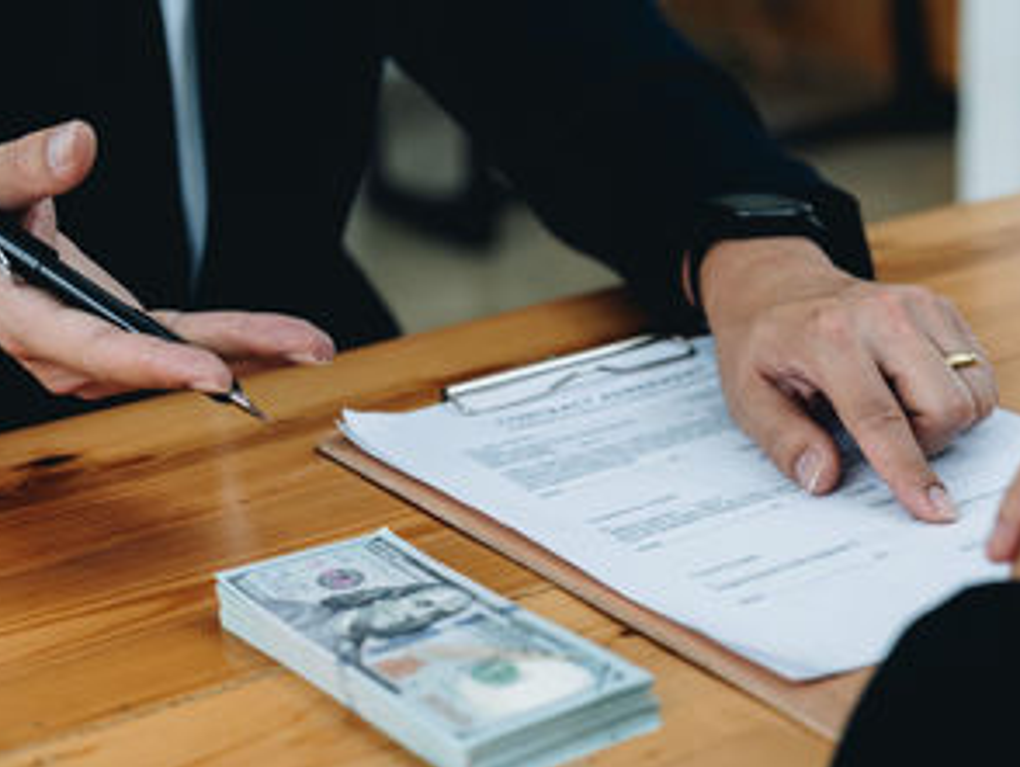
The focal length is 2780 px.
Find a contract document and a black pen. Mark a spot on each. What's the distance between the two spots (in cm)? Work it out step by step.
Contract document: pixel (702, 504), depth ≈ 92.0 cm
Black pen: pixel (22, 255), depth ≈ 93.3 cm
Offset across the image ≈ 24.3 cm
Depth offset = 93.3 − 92.0 = 1.3 cm
Distance = √(offset across the image² + depth offset²) = √(24.3² + 1.3²) = 24.3 cm
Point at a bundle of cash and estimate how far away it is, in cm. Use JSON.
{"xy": [438, 657], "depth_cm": 79.5}
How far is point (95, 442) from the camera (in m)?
1.02
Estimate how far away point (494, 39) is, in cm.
125.8
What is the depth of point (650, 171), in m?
1.19
